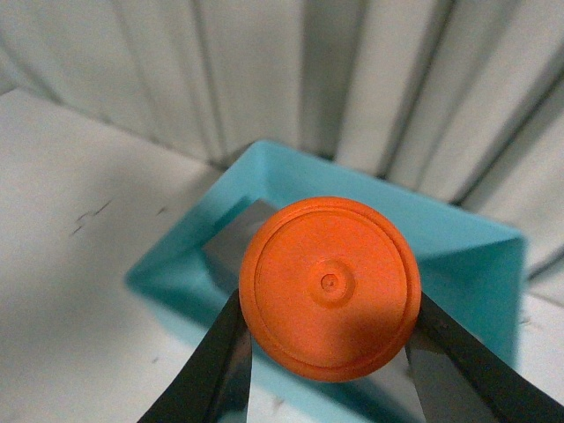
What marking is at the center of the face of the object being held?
A small round dimple
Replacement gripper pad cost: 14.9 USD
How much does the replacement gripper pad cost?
14.9 USD
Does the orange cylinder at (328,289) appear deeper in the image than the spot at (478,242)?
No.
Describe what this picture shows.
A gripper holds a round orange object above a teal open box on a pale surface, with a light curtain-like backdrop behind.
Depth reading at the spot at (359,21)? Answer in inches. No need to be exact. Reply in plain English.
From the viewpoint of this photo, the spot at (359,21) is 12in away.
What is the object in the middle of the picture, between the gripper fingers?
It is a round orange object with a small dimple in the center of its face.
